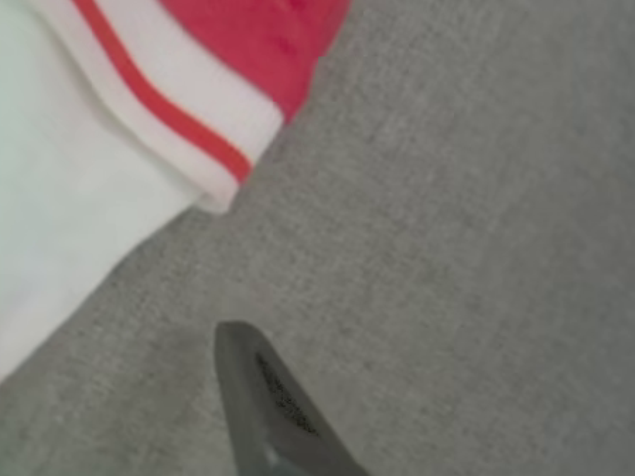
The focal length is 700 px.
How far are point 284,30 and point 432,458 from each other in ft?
0.268

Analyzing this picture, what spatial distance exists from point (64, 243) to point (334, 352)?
52 millimetres

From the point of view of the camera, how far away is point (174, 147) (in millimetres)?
110

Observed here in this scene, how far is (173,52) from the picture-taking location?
0.111 meters

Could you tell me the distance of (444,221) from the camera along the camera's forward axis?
0.139 meters

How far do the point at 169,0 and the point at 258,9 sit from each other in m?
0.016

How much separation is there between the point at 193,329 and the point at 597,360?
82 millimetres

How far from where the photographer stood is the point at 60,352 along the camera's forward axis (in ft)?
0.353

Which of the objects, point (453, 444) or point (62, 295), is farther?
point (453, 444)

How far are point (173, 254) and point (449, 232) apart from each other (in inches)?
2.04

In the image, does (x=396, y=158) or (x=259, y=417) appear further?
(x=396, y=158)

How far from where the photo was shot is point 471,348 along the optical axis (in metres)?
0.143

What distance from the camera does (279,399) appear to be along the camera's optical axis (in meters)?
0.093

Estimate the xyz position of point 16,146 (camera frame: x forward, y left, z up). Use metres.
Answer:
(0.100, 0.045, 0.014)

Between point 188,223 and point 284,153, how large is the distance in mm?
21

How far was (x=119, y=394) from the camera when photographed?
11.3cm

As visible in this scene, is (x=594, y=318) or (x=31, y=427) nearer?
(x=31, y=427)

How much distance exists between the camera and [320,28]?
12.6cm

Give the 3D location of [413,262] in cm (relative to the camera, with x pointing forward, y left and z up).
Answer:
(13.7, -1.6, -0.4)

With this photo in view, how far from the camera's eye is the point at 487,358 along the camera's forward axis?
0.474 ft

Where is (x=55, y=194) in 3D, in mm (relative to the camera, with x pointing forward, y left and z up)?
(103, 40, 7)
